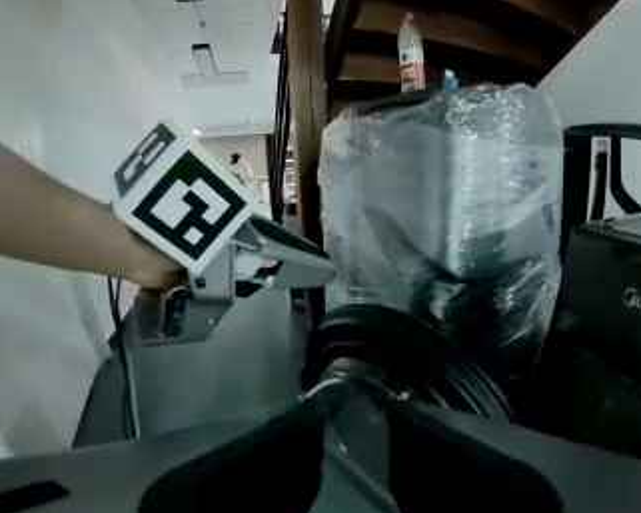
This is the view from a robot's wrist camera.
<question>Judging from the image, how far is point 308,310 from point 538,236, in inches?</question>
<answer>52.5 inches.</answer>
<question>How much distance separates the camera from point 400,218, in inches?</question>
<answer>25.8 inches.</answer>
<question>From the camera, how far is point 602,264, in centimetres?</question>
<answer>23.0 centimetres.</answer>
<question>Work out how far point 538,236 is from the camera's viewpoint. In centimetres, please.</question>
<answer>61.9 centimetres.</answer>
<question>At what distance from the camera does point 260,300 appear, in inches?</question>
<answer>86.5 inches.</answer>
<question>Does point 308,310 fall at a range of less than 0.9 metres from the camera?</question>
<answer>Nope.</answer>
